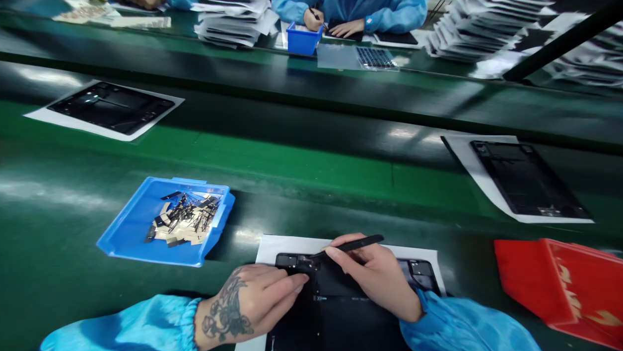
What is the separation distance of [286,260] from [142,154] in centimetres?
38.9

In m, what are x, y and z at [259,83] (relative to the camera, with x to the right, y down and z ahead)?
(-0.212, -0.490, 0.609)

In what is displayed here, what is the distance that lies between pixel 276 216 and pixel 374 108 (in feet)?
1.529

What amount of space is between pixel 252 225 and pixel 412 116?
1.833 ft

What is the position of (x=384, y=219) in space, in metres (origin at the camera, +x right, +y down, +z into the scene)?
(0.128, 0.104, 0.304)

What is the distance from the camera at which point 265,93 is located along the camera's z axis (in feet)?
1.352

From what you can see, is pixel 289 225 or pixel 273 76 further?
pixel 273 76

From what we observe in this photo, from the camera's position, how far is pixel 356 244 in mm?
213

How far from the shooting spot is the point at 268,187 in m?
0.293

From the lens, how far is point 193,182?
8.26 inches

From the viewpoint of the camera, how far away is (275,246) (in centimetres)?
24.2

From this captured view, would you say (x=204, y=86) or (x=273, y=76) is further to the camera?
(x=273, y=76)

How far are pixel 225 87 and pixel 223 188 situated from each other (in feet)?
1.322

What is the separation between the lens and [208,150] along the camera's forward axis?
1.054ft

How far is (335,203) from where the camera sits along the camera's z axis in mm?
300

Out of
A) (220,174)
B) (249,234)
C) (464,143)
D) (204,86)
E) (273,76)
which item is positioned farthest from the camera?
(273,76)

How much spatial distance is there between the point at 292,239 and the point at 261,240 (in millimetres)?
49

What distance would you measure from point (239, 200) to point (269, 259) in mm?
132

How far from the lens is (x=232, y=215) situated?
25.9 centimetres

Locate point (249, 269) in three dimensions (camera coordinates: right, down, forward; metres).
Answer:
(-0.081, 0.160, 0.194)

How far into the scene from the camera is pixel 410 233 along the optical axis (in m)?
0.303

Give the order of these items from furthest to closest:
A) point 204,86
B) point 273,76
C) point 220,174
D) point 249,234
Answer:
1. point 273,76
2. point 204,86
3. point 220,174
4. point 249,234
